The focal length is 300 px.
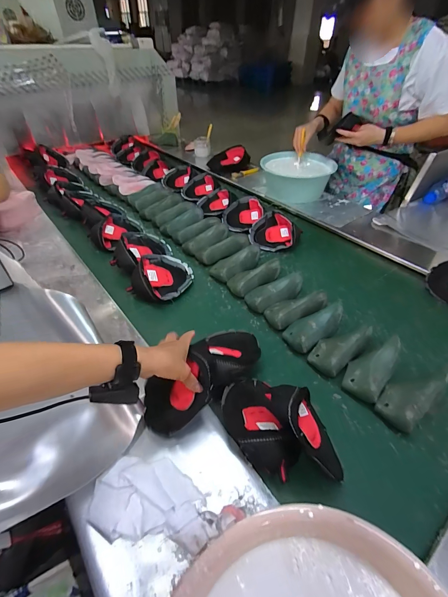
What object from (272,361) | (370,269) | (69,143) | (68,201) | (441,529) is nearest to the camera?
(441,529)

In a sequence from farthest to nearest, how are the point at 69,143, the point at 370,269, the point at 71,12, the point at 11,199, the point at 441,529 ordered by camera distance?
the point at 71,12
the point at 69,143
the point at 11,199
the point at 370,269
the point at 441,529

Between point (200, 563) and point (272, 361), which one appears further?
point (272, 361)

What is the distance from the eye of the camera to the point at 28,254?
94.0 cm

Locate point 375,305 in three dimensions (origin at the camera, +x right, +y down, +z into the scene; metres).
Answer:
(0.420, 0.020, 0.822)

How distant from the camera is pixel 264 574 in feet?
1.080

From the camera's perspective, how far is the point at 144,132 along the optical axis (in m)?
1.909

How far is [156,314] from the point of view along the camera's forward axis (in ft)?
2.577

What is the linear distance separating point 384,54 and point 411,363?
3.649 ft

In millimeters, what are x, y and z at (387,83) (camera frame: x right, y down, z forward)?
(608, -799, 1106)

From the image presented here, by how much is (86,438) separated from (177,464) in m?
0.162

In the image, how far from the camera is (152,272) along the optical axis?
83.6cm

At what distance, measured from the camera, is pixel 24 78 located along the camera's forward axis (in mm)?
1373

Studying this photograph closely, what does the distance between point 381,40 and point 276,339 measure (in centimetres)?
118.0

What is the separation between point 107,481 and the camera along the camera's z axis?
45.4 centimetres

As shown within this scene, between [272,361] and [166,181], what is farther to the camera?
[166,181]

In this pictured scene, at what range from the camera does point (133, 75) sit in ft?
5.594

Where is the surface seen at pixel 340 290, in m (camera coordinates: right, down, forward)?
(0.340, -0.023, 0.870)

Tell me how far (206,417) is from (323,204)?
3.489 feet

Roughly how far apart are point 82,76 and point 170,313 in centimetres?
155.8

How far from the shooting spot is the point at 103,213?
1120mm

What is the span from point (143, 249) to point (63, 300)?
35.0cm
